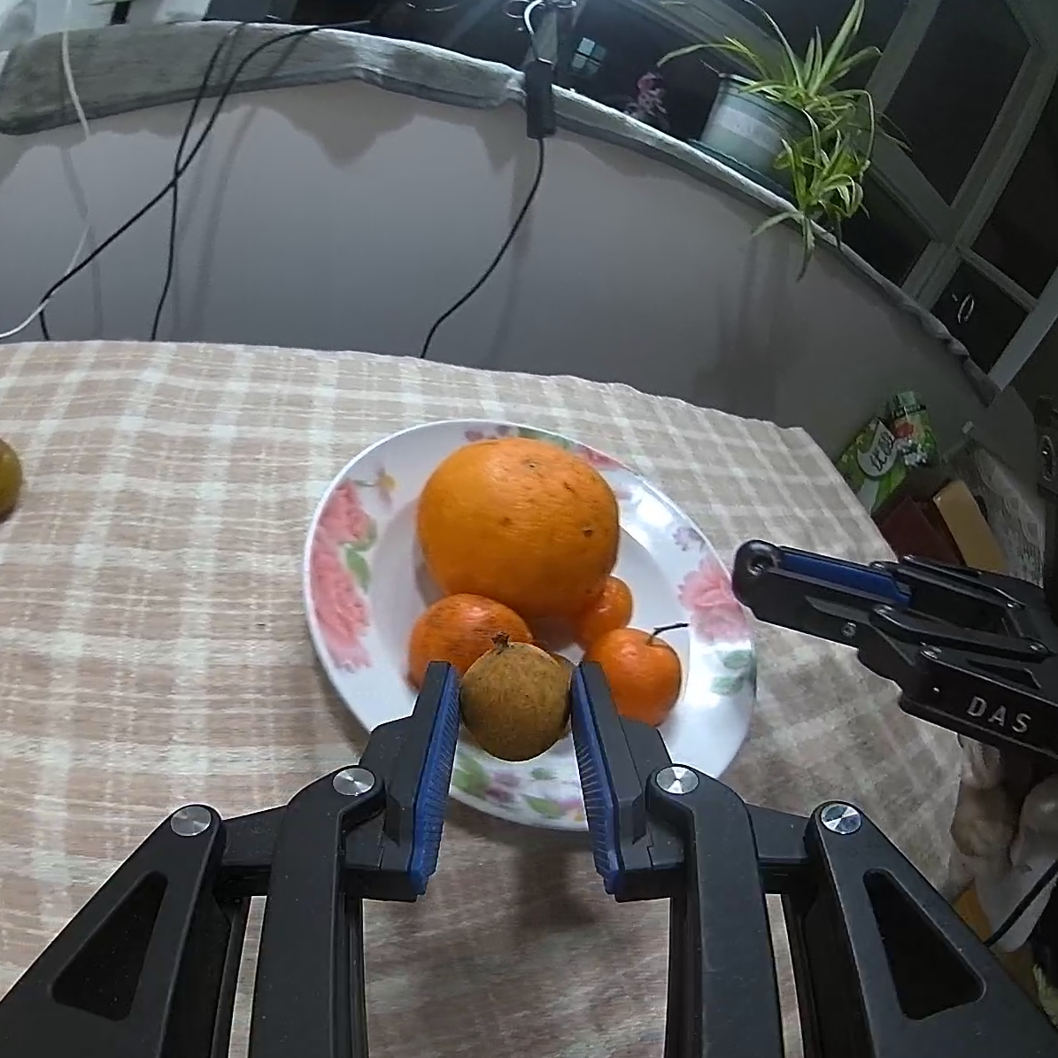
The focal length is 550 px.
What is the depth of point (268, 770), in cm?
14.7
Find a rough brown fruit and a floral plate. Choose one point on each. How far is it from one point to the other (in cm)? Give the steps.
Rough brown fruit: pixel (514, 700), depth ≈ 11.6 cm
Floral plate: pixel (340, 552), depth ≈ 18.0 cm
Gap across the image ≈ 6.7 cm
Depth gap = 18.0 − 11.6 = 6.4 cm
Straight-line distance = √(gap across the image² + depth gap²) = √(6.7² + 6.4²) = 9.3 cm
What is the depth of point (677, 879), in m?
0.07
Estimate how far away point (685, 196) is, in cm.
42.6
